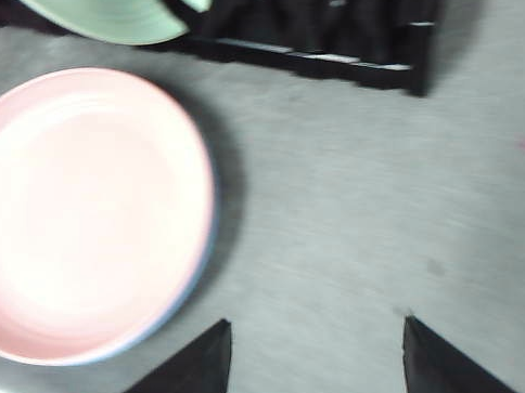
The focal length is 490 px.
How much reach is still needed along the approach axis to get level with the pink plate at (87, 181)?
23 cm.
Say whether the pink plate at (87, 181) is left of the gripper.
Yep.
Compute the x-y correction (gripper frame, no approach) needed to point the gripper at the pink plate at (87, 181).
Left 16 cm, down 3 cm.
